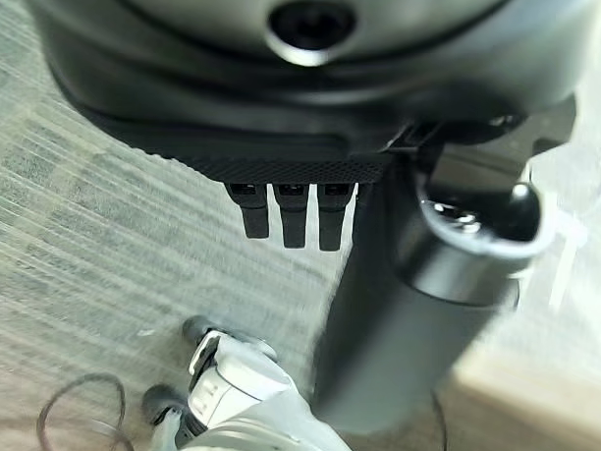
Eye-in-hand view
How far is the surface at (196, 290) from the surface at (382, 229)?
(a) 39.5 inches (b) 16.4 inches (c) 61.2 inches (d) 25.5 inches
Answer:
(d)
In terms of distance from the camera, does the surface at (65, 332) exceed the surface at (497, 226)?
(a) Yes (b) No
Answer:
(a)
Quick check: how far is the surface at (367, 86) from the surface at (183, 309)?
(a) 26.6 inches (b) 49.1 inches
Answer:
(a)
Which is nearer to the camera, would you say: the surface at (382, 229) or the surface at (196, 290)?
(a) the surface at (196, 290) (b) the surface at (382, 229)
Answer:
(b)
